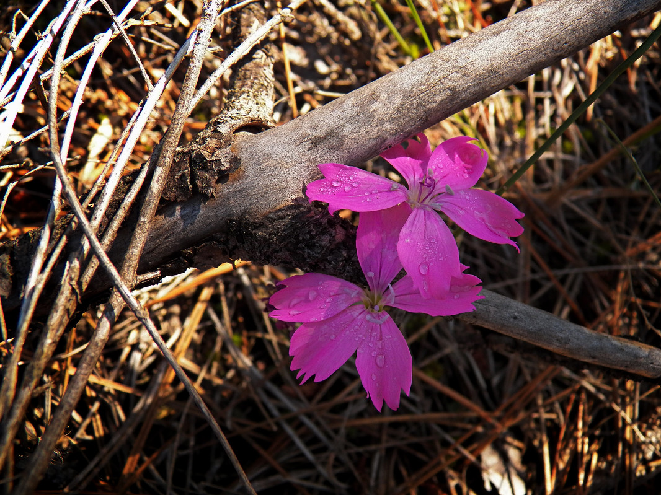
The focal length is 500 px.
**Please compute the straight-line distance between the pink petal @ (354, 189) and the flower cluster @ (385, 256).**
1.1 cm

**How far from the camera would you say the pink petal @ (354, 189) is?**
I'd estimate 7.3 cm.

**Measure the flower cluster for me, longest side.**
I make the flower cluster about 4.3 cm.

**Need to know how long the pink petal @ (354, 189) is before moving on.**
It's 1.5 cm long.

